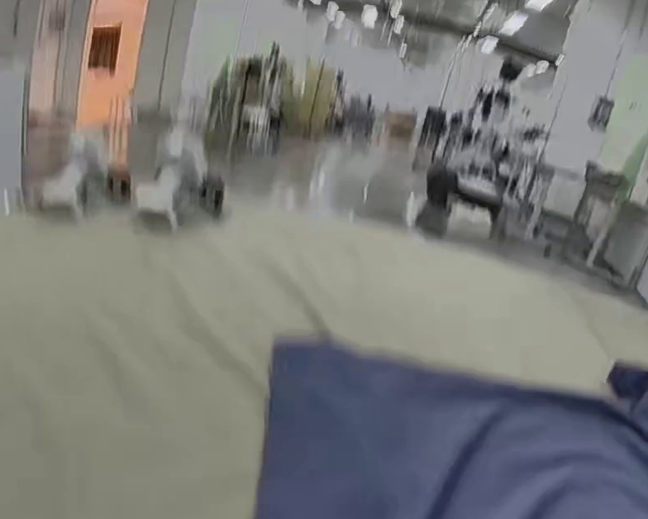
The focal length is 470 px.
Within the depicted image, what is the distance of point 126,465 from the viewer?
1.006 feet

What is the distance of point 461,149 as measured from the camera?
4283 millimetres

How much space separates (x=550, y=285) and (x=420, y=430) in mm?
768

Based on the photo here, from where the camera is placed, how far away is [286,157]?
5415 mm

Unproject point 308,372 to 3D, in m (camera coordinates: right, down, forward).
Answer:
(-0.016, 0.113, 0.466)

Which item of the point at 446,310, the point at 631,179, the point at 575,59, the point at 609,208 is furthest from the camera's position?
the point at 575,59

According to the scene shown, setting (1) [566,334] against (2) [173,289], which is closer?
(2) [173,289]

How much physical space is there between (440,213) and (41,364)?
3.995 m

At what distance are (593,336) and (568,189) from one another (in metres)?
4.688

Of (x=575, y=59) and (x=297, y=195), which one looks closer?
(x=297, y=195)

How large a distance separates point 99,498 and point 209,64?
7.476 m

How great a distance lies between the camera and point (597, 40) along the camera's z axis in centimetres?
522.1

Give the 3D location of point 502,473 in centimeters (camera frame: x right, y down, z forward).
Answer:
(16.4, 18.8, 37.2)

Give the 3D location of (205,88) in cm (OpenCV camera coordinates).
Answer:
(-177.6, -267.1, 689.9)

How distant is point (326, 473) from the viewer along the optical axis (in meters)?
0.333

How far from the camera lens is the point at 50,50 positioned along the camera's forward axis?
625.8 centimetres

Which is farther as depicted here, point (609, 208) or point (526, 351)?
point (609, 208)

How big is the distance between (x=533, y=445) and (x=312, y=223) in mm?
719

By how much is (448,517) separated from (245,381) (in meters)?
0.230

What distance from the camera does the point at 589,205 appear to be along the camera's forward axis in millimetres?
4444

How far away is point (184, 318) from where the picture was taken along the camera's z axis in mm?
536

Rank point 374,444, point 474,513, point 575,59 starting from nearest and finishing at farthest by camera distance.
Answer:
1. point 474,513
2. point 374,444
3. point 575,59

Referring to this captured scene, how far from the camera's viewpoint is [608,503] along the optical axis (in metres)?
0.353
